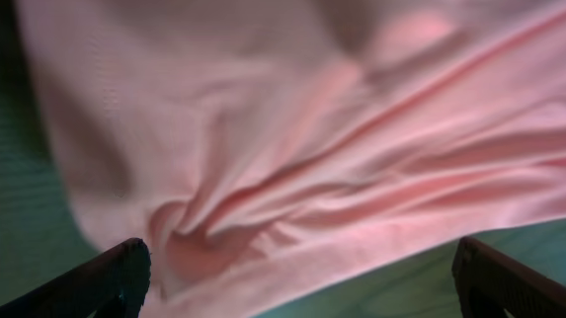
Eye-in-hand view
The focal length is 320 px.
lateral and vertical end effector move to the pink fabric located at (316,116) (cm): 1 right / 2 up
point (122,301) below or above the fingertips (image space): below
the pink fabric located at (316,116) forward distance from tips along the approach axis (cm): 6
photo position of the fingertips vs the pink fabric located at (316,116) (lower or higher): lower
